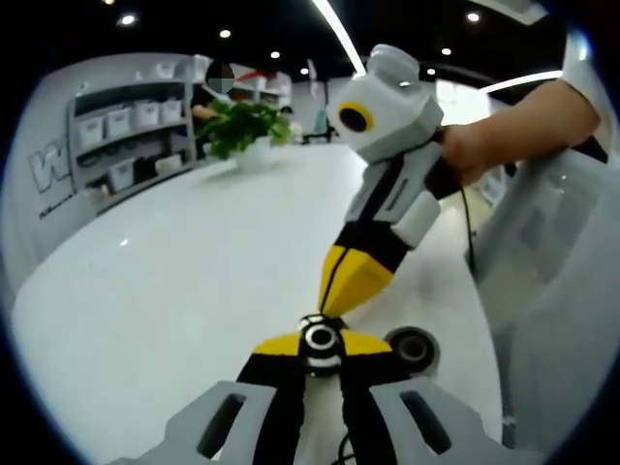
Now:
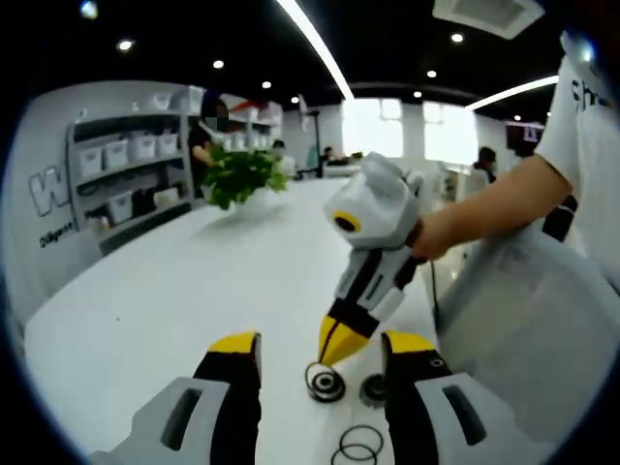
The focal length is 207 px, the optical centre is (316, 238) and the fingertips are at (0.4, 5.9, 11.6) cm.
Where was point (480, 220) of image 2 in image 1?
[516, 137]
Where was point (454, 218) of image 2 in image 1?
[486, 132]
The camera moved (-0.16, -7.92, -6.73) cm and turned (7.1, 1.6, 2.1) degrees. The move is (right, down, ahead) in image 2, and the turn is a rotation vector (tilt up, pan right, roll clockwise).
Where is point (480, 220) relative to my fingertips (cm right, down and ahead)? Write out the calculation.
Match in image 1: (516, 137)
Lens distortion: too large to triangulate
Depth by eye ~ 20.1 cm
Right of the camera ~ 20.8 cm
Down from the camera ~ -2.3 cm
From the fingertips = (right, down, depth) - fingertips = (20.8, -2.3, 20.1) - (0.4, 5.9, 11.6) = (20.4, -8.2, 8.5) cm
Would closing now pinch that exact spot? no
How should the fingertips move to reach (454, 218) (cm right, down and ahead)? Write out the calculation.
Match in image 1: (486, 132)
Lens distortion: too large to triangulate
Depth by eye ~ 20.8 cm
Right of the camera ~ 16.7 cm
Down from the camera ~ -2.4 cm
From the fingertips = (right, down, depth) - fingertips = (16.7, -2.4, 20.8) - (0.4, 5.9, 11.6) = (16.3, -8.3, 9.2) cm
Would closing now pinch that exact spot? no
